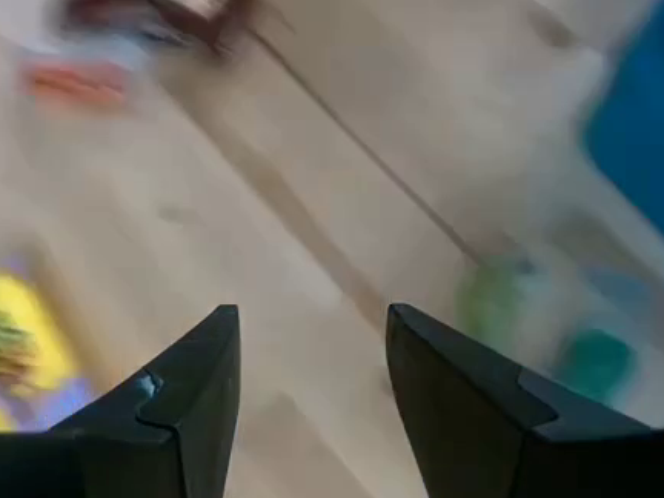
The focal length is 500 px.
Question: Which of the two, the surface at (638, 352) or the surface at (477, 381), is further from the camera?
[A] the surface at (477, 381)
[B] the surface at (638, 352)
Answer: B

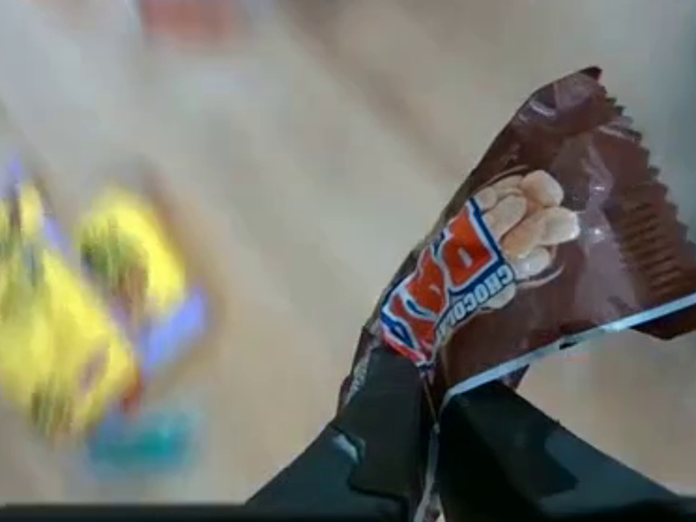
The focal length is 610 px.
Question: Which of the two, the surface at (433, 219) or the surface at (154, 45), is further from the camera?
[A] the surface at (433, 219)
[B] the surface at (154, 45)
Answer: B

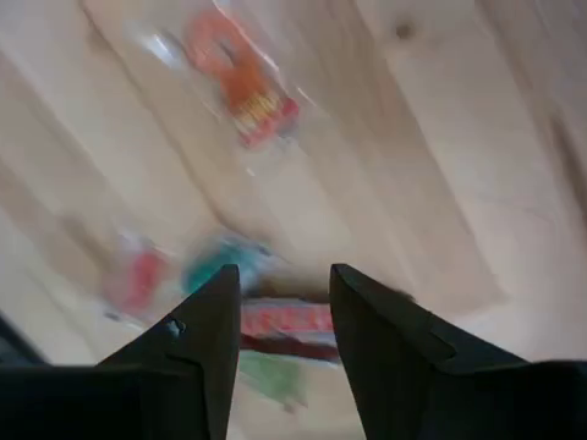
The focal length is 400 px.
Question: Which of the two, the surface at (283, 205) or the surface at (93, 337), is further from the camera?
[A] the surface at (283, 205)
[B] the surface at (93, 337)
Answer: B

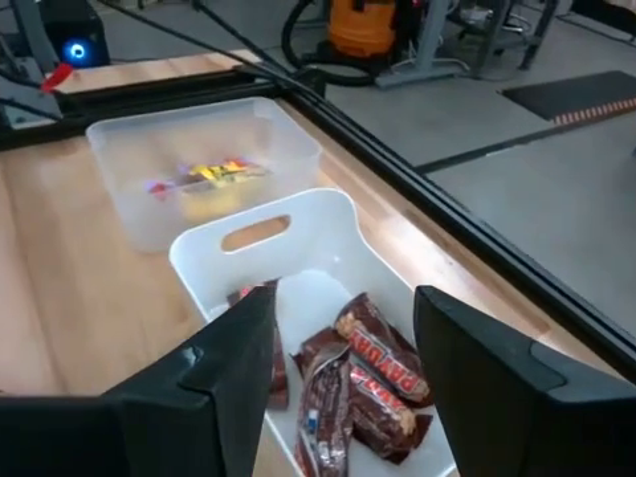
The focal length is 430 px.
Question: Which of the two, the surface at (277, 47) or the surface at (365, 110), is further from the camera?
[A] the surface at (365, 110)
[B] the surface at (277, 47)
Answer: B

